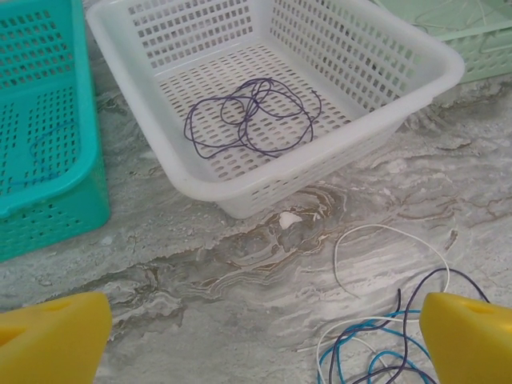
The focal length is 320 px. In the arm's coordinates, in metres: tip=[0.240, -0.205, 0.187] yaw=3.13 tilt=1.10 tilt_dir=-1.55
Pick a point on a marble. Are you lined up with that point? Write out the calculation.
Marble: at (221, 299)
Where the gripper would land if it went straight down: (278, 381)
Error right in the picture ≈ -0.048 m
Error up in the picture ≈ 0.060 m
Picture right, in the arm's axes = (cos(yaw), sin(yaw)) = (cos(3.13), sin(3.13)) = (-1.000, 0.012)
Picture up, in the arm's axes = (-sin(yaw), cos(yaw)) = (-0.012, -1.000)
Move = error right × picture right + error up × picture up = -0.048 × (-1.000, 0.012) + 0.060 × (-0.012, -1.000) = (0.047, -0.061) m
Target = tip + move = (0.240, -0.205) + (0.047, -0.061) = (0.287, -0.266) m
Distance to move = √(0.047² + (-0.061)²) = 0.077 m
Lined up (within 0.02 m)? 0.077 ≥ 0.02, so no
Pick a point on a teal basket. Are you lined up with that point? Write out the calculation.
Teal basket: at (54, 196)
Where the gripper would land if it went straight down: (278, 381)
Error right in the picture ≈ -0.162 m
Error up in the picture ≈ 0.109 m
Picture right, in the arm's axes = (cos(yaw), sin(yaw)) = (cos(3.13), sin(3.13)) = (-1.000, 0.012)
Picture up, in the arm's axes = (-sin(yaw), cos(yaw)) = (-0.012, -1.000)
Move = error right × picture right + error up × picture up = -0.162 × (-1.000, 0.012) + 0.109 × (-0.012, -1.000) = (0.161, -0.111) m
Target = tip + move = (0.240, -0.205) + (0.161, -0.111) = (0.401, -0.316) m
Distance to move = √(0.161² + (-0.111)²) = 0.196 m
Lined up (within 0.02 m)? 0.196 ≥ 0.02, so no
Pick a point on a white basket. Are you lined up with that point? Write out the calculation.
White basket: at (174, 54)
Where the gripper would land if it went straight down: (278, 381)
Error right in the picture ≈ -0.136 m
Error up in the picture ≈ 0.395 m
Picture right, in the arm's axes = (cos(yaw), sin(yaw)) = (cos(3.13), sin(3.13)) = (-1.000, 0.012)
Picture up, in the arm's axes = (-sin(yaw), cos(yaw)) = (-0.012, -1.000)
Move = error right × picture right + error up × picture up = -0.136 × (-1.000, 0.012) + 0.395 × (-0.012, -1.000) = (0.131, -0.397) m
Target = tip + move = (0.240, -0.205) + (0.131, -0.397) = (0.371, -0.602) m
Distance to move = √(0.131² + (-0.397)²) = 0.418 m
Lined up (within 0.02 m)? 0.418 ≥ 0.02, so no
